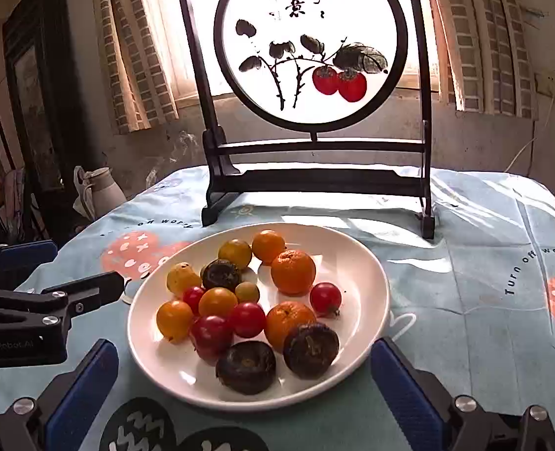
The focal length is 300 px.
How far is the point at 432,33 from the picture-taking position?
2.305 feet

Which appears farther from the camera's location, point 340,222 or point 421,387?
point 340,222

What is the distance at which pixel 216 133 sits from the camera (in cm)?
49.3

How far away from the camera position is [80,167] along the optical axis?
1.120 meters

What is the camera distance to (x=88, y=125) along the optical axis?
4.470ft

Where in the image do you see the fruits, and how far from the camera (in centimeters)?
(247, 308), 23.4 centimeters

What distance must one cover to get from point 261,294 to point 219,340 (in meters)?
0.095

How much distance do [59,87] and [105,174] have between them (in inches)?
29.06

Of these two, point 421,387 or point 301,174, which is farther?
point 301,174

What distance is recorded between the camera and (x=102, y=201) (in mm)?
954

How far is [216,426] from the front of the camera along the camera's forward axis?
0.616ft

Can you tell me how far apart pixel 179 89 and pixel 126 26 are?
1.229ft

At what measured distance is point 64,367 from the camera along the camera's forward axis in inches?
9.38

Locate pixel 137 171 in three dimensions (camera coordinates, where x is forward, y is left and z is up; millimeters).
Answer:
(1381, 685, 280)

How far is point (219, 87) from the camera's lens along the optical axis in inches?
42.04

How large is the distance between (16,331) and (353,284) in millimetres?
288

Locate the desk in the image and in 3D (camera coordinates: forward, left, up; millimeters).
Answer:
[472, 278], at (282, -217, -52)

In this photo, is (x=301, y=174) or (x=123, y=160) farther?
(x=123, y=160)

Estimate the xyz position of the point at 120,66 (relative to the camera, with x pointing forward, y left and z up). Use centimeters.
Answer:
(93.3, 57.7, 62.7)
